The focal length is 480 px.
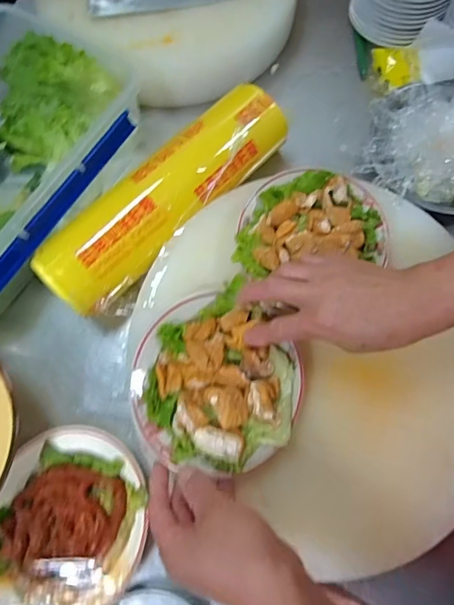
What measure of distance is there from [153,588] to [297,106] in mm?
529

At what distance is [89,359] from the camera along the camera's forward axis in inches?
22.42

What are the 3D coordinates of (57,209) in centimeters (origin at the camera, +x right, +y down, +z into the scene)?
(-17.2, -10.5, 49.7)

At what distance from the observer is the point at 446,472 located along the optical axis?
1.496 ft

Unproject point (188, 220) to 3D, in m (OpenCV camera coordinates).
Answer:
(-0.039, -0.096, 0.504)

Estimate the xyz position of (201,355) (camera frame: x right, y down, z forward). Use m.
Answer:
(-0.019, 0.035, 0.446)

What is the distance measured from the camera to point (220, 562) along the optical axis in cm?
37.2

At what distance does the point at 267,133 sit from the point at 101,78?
0.670ft

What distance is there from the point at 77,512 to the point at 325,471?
0.755 feet

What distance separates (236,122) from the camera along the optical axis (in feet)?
1.65

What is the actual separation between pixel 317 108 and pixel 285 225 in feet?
0.74

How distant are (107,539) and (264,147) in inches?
16.05

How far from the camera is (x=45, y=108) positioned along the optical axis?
56.6 centimetres

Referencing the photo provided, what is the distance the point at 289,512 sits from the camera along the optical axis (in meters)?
0.46

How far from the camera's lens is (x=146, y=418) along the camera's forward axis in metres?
0.45

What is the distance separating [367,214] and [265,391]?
0.20m

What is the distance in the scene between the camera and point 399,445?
1.534ft

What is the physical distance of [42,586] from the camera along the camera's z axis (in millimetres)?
493
